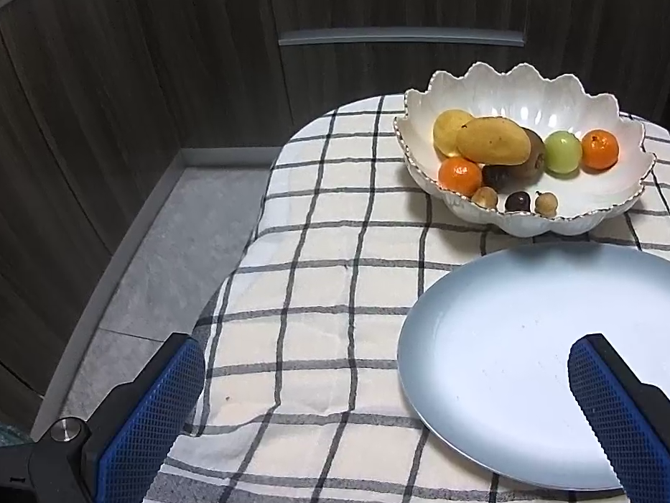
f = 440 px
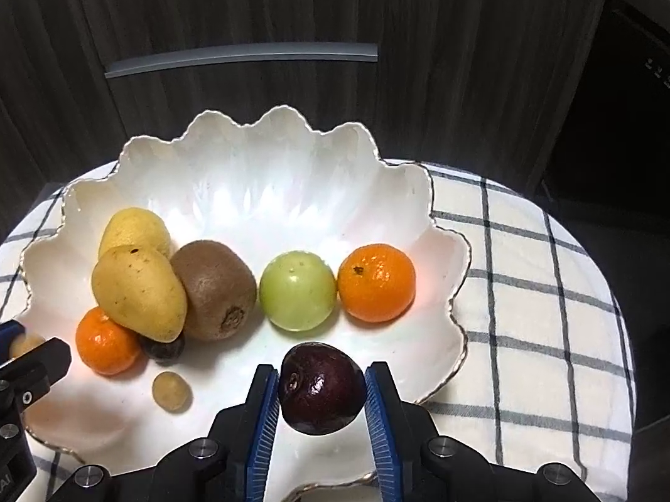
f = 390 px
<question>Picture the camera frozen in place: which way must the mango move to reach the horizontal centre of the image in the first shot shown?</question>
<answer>left</answer>
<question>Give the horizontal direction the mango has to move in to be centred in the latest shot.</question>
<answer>right</answer>
